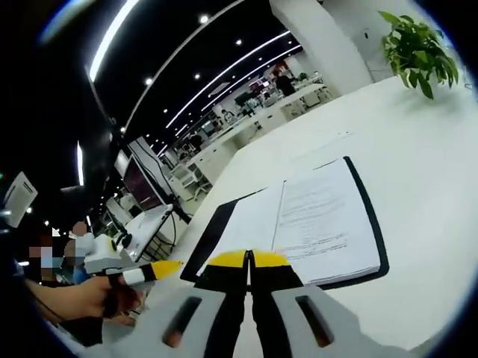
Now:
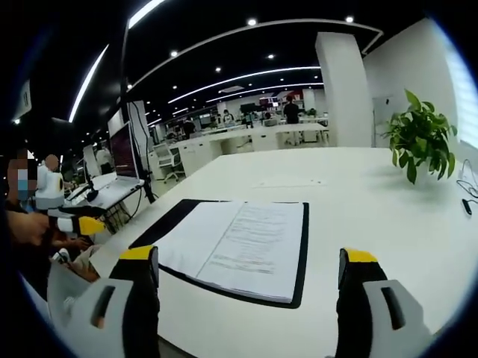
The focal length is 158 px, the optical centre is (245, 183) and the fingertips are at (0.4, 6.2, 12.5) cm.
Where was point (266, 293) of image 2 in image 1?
[350, 271]
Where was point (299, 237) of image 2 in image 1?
[358, 193]
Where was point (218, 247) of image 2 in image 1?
[276, 239]
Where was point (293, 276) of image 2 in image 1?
[372, 239]
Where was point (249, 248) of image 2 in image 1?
[310, 227]
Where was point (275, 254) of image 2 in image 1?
[340, 223]
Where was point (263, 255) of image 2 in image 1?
[328, 229]
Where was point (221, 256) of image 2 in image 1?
[284, 249]
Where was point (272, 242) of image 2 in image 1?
[331, 210]
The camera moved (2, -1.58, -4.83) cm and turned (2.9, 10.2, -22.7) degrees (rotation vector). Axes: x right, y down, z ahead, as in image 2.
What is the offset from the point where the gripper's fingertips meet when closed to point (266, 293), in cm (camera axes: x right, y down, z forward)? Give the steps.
Same point in image 1: (350, 271)
Lens distortion: too large to triangulate
Depth by eye ≈ 21.0 cm
Right of the camera ≈ 3.4 cm
Down from the camera ≈ 18.0 cm
From the fingertips = (right, down, depth) - fingertips = (3.4, 18.0, 21.0) - (0.4, 6.2, 12.5) = (3.0, 11.8, 8.5) cm
Would closing now pinch that exact spot? no
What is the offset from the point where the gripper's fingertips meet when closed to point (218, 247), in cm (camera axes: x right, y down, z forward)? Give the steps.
Same point in image 1: (276, 239)
Lens distortion: small
Corrected for the turn = (276, 239) rotated by (-2.9, -10.2, 22.7) degrees = (223, 250)
Parallax in x = 223 - 218 = 5 px, too small to triangulate
Depth by eye ≈ 33.6 cm
Right of the camera ≈ -6.1 cm
Down from the camera ≈ 14.7 cm
From the fingertips = (right, down, depth) - fingertips = (-6.1, 14.7, 33.6) - (0.4, 6.2, 12.5) = (-6.5, 8.5, 21.1) cm
Would closing now pinch that exact spot? no
